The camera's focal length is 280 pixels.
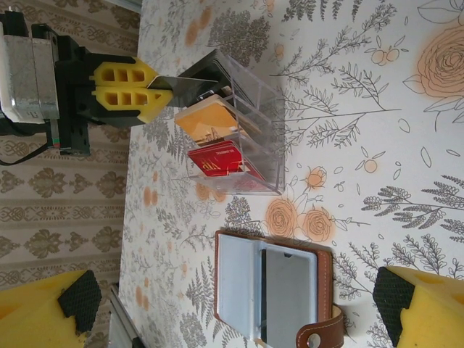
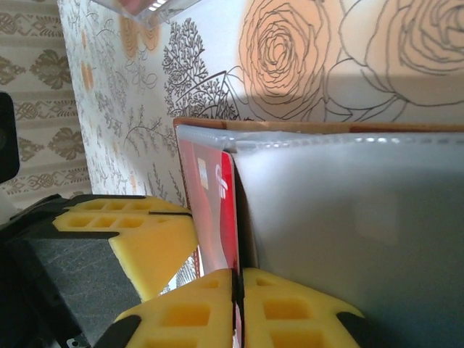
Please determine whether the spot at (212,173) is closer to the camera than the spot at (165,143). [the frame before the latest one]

Yes

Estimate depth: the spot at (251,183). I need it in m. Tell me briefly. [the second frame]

Close to 0.081 m.

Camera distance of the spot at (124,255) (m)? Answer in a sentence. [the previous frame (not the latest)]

I'd say 0.659 m.

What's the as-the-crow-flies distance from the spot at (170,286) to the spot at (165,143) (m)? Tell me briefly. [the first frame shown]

roughly 0.238 m

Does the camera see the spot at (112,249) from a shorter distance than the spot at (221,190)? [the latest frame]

No

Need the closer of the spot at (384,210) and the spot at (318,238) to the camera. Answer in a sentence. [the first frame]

The closer one is the spot at (384,210).

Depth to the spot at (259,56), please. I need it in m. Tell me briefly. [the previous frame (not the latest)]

0.303 m from the camera.

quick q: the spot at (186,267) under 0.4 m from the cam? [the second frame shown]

Yes

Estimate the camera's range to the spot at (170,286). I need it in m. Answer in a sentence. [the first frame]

It's about 0.451 m away.

